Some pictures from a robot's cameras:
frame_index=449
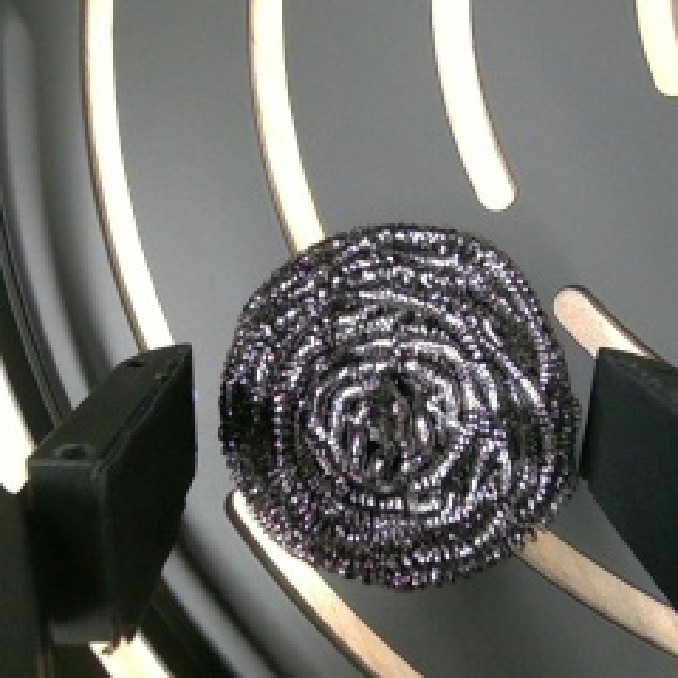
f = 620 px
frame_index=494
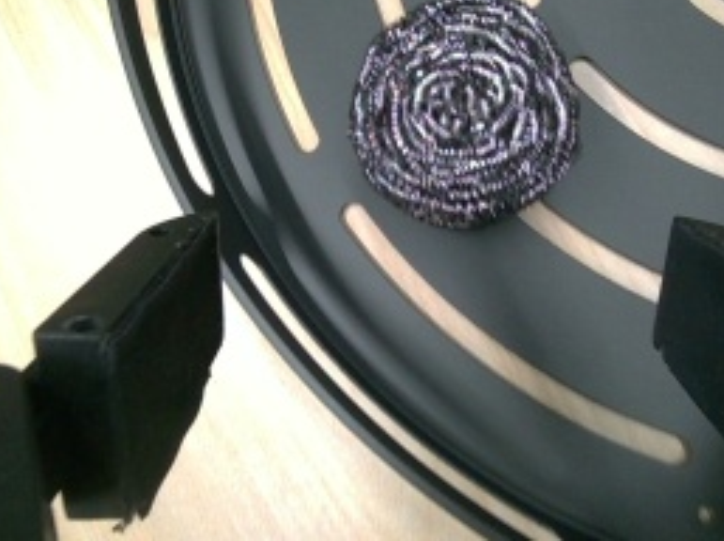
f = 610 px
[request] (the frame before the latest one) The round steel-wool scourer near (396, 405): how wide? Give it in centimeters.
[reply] About 4.9 cm.
